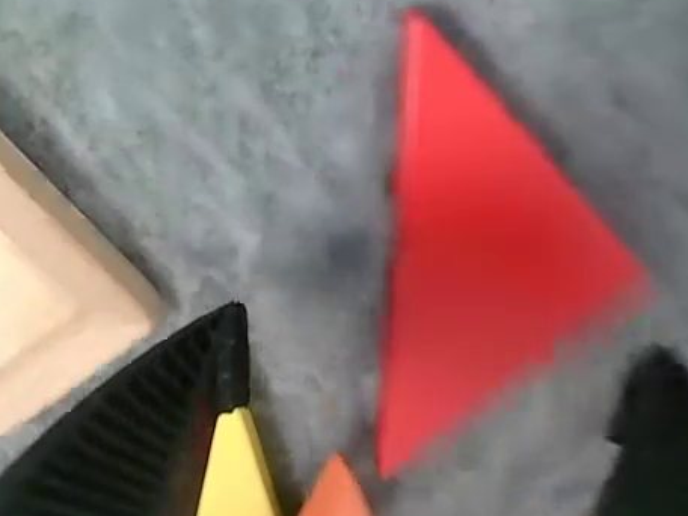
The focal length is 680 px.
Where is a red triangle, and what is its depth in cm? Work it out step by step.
Location: (486, 233)
Edges: (392, 243), (633, 257)
Size in pixels = sqrt((633 - 392)**2 + (257 - 243)**2) = 241 px
Actual size ~ 4.5 cm
Depth = focal length * actual size / size in pixels = 680 * 4.5 / 241 = 12.7 cm
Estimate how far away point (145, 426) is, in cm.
9.4
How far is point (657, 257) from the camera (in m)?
0.136
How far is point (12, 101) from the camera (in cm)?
12.4
